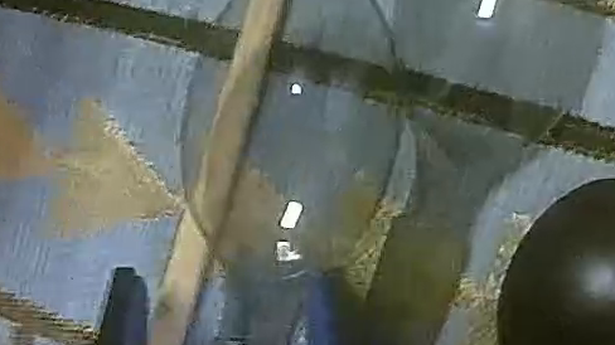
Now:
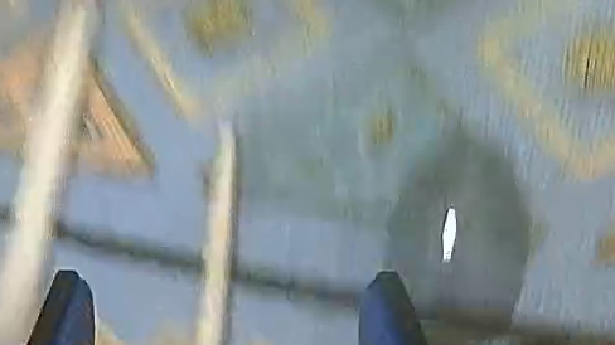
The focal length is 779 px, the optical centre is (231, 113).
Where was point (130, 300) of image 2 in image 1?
[47, 75]
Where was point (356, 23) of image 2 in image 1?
out of view
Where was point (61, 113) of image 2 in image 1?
out of view
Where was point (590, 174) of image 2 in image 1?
out of view
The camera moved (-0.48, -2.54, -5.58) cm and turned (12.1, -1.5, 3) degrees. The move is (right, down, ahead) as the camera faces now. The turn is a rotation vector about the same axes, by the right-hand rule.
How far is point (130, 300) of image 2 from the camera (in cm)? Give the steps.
Same point in image 1: (47, 75)
Lens distortion: small
Without the rotation = (47, 75) rotated by (-12.1, 1.5, -3) degrees = (69, 250)
Shift in x = 69 − 130 = -61 px
Pixels from centre = 69 − 231 = -162 px
Depth = (focal length × move right − pixels from centre × move ahead) / shift = (779 × (-0.48) − (-162) × (-5.58)) / (-61) = (-373.92 − 903.96) / (-61) = -1277.88 / (-61) = 20.9 cm
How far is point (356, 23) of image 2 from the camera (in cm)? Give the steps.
Same point in image 1: out of view, so can't triangulate
Depth ≈ 19.7 cm
